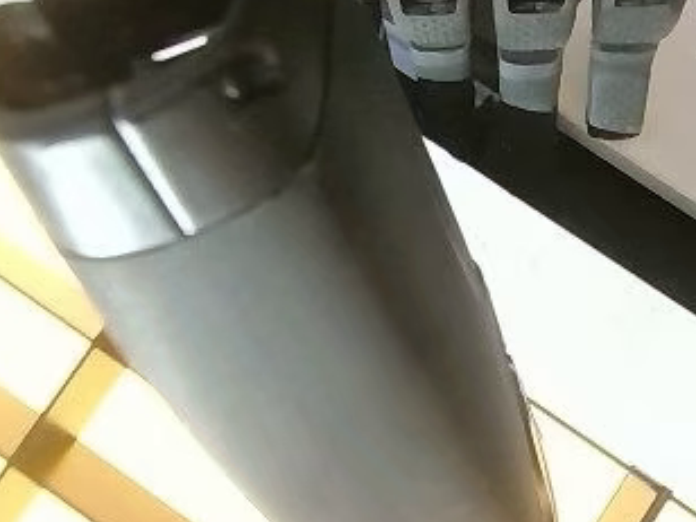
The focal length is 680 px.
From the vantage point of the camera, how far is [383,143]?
6.6 cm

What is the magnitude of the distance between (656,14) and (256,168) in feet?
0.305

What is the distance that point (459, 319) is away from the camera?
0.238ft

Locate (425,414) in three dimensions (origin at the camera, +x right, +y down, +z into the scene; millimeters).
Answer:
(8, 16, 71)

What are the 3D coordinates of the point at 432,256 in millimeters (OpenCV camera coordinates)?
(9, 0, 70)

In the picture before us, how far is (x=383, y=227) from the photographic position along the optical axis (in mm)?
65

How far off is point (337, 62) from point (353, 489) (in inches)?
1.74

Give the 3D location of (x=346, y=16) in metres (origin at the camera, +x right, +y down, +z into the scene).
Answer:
(0.000, -0.022, 0.063)

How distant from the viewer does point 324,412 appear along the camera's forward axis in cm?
6.9

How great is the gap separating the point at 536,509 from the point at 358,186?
5.2 cm

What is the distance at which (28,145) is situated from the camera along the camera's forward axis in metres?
0.056

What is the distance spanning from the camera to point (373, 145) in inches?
2.54

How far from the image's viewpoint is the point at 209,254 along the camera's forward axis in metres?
0.060

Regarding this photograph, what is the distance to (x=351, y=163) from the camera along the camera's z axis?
0.205 feet

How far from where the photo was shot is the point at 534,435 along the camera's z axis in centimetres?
8.9
